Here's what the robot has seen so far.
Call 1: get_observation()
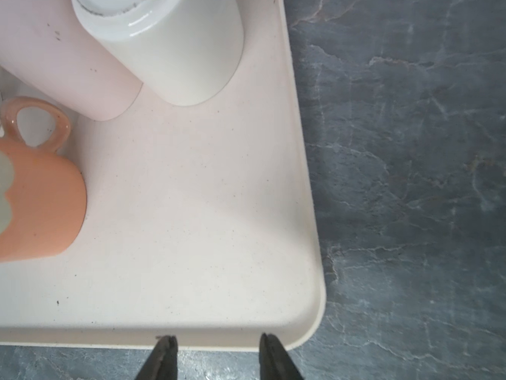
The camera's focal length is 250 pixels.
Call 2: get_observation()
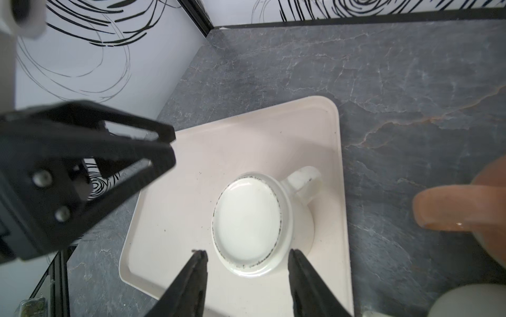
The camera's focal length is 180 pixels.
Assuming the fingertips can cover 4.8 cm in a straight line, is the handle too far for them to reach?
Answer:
yep
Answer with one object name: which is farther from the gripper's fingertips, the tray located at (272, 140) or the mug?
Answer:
the tray
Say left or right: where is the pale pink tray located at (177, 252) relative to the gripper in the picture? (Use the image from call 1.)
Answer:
left
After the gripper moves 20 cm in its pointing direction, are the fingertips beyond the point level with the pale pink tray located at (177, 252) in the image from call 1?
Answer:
yep
